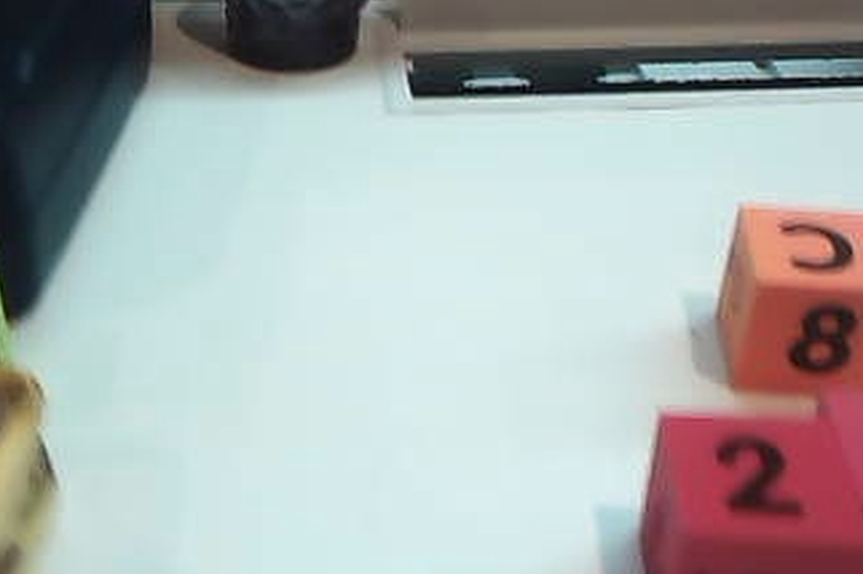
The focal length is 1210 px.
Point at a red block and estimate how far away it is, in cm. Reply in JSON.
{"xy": [754, 543], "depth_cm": 32.6}
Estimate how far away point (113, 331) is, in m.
0.48
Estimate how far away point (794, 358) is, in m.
0.44
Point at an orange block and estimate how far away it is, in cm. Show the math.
Location: (813, 291)
Endpoints: (804, 390), (815, 210)
Size in the image = sqrt((815 - 804)^2 + (390 - 210)^2) = 180 px
Actual size: about 6.7 cm
Distance from the camera = focal length * actual size / size in the image = 1210 * 6.7 / 180 = 45.0 cm
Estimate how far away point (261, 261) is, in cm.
51.9
